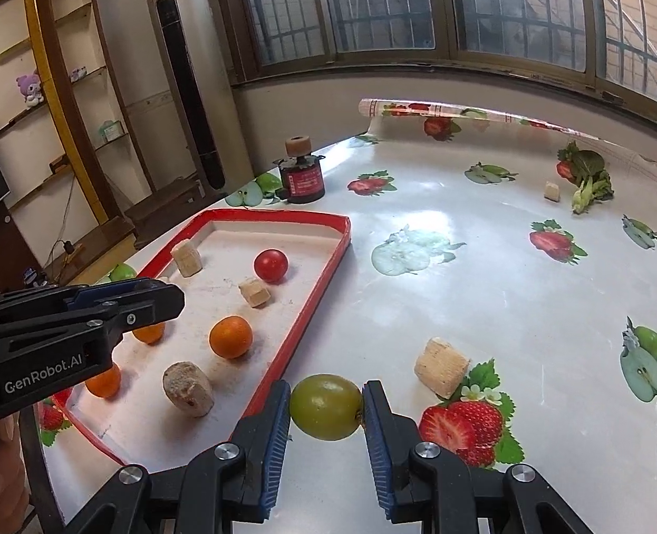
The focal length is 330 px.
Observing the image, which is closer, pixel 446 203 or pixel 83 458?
pixel 83 458

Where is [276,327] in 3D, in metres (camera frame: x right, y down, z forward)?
(-0.045, 0.051, 0.270)

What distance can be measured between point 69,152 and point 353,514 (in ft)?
7.077

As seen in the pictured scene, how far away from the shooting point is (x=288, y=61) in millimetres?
1715

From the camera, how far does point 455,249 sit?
0.322 metres

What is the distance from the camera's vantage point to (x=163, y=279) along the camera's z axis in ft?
1.006

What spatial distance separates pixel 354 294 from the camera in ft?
0.957

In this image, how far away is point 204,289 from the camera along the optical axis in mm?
323

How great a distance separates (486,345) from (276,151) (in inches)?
82.21

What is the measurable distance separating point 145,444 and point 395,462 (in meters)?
0.217

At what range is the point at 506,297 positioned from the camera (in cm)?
25.9

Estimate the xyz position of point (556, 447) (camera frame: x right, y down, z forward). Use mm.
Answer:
(152, 112, 149)

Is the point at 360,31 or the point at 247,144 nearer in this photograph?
the point at 360,31

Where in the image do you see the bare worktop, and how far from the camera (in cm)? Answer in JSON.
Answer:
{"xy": [500, 270], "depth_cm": 28.6}

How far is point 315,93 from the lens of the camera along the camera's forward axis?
1613 millimetres

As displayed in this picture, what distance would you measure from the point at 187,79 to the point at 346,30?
36.27 inches

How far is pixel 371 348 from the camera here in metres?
0.241

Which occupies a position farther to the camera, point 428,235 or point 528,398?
point 428,235
